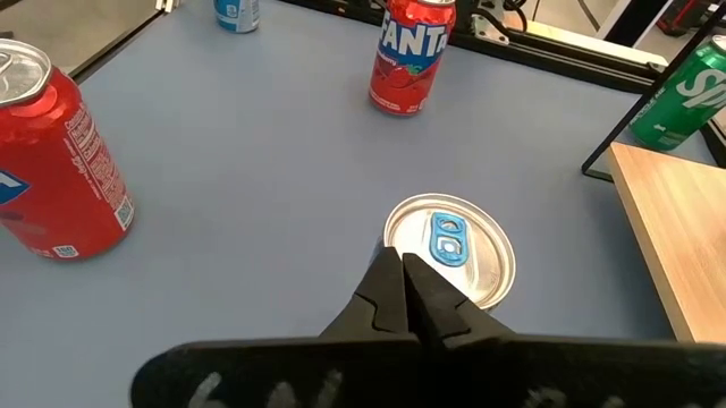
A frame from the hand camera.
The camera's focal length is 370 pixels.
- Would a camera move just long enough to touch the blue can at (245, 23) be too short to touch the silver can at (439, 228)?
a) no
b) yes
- a
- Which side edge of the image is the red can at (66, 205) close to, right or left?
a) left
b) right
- a
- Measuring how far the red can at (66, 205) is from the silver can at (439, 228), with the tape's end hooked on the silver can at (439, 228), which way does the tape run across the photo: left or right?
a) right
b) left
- b
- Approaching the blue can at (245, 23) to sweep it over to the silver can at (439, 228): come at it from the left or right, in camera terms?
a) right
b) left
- b
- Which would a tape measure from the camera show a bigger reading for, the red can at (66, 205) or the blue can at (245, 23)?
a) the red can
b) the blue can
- b
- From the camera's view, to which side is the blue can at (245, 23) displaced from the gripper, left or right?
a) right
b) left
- b
